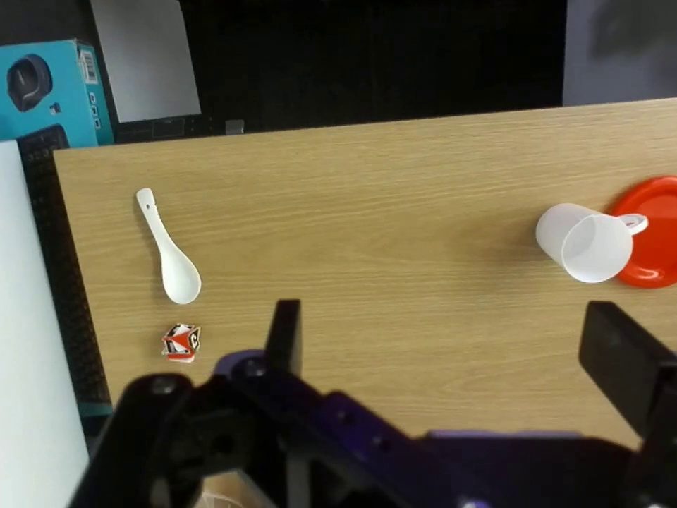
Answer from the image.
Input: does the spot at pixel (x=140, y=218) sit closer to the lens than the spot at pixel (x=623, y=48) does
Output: yep
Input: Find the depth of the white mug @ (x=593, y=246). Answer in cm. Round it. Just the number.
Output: 61
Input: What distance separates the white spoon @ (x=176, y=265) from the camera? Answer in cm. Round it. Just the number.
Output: 62
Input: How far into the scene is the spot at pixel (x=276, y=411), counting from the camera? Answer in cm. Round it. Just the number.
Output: 10
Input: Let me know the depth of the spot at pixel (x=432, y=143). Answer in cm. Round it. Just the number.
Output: 59
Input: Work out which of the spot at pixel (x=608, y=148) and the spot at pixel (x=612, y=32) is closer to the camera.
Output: spot at pixel (x=608, y=148)
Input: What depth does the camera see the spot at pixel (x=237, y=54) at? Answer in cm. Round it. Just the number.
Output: 125
